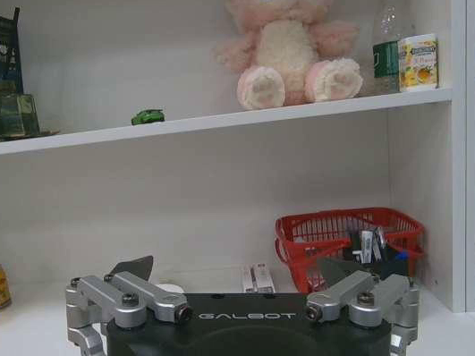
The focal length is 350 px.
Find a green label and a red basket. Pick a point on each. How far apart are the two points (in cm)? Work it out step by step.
Green label: at (386, 55), depth ≈ 57.4 cm
Red basket: at (320, 228), depth ≈ 77.0 cm
Gap in the image plane ≈ 31.4 cm
Depth gap = 77.0 - 57.4 = 19.6 cm
Total distance = √(gap in the image plane² + depth gap²) = √(31.4² + 19.6²) = 37.0 cm
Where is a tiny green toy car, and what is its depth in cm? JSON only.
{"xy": [148, 116], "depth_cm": 57.6}
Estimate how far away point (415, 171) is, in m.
0.63
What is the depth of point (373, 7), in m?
0.69
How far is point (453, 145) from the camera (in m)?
0.50
